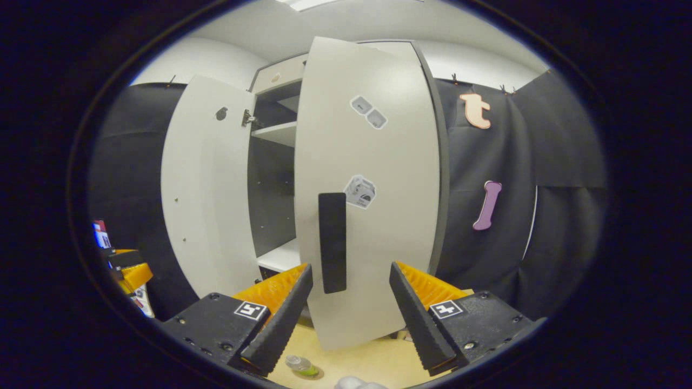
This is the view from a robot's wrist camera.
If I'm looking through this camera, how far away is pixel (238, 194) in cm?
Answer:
~39.7 cm
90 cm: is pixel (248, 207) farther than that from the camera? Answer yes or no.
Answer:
no
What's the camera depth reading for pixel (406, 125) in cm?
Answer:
~26.8 cm
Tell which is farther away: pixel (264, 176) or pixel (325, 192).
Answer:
pixel (264, 176)
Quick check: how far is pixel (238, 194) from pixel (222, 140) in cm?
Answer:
~16.7 cm
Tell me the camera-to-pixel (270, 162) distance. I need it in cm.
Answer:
~52.3 cm
